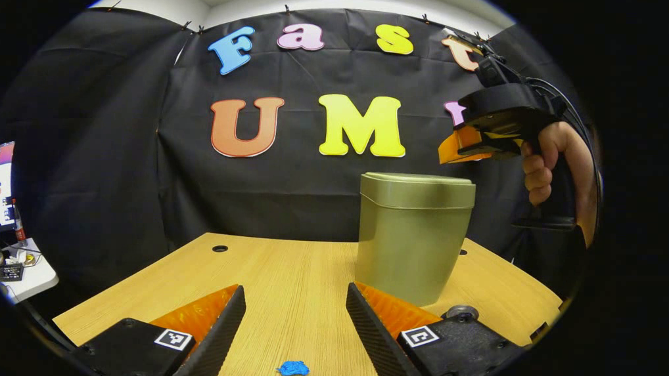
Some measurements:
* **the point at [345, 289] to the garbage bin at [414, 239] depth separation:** 0.110 m
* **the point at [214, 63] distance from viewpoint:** 0.709 m
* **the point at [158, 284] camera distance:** 0.298 m
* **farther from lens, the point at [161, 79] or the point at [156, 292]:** the point at [161, 79]
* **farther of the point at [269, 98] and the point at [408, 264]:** the point at [269, 98]
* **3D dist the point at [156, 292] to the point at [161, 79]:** 1.035 m
